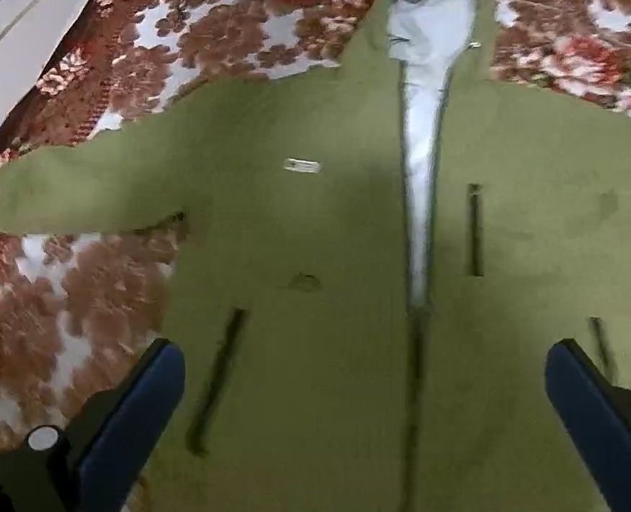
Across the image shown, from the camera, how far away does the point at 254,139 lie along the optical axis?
711 mm

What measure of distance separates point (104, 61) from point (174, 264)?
0.61 metres

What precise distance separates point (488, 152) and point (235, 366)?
0.49m

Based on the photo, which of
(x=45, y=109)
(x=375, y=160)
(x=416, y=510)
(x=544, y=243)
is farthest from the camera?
(x=45, y=109)

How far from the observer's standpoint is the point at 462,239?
0.58 m

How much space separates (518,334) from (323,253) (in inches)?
11.00

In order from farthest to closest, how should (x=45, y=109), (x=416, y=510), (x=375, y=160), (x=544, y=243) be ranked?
1. (x=45, y=109)
2. (x=375, y=160)
3. (x=544, y=243)
4. (x=416, y=510)

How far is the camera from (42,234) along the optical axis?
70.6cm

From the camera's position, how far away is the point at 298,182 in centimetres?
66.5

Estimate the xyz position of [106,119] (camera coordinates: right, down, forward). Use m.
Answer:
(-0.438, -0.268, 0.813)

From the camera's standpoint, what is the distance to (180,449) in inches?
19.30

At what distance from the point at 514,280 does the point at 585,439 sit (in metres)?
0.50

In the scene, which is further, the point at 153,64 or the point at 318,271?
the point at 153,64

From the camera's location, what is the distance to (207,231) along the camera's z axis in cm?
64.3

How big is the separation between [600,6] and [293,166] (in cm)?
75.2

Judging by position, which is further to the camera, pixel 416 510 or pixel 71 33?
pixel 71 33

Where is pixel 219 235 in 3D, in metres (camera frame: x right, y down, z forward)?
(-0.140, -0.028, 0.638)

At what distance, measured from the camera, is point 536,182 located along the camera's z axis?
60.5cm

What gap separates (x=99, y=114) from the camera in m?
0.82

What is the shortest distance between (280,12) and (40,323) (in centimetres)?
77.6

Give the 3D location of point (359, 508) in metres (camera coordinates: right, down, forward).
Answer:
(0.041, 0.282, 0.438)

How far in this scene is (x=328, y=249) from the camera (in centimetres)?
60.7
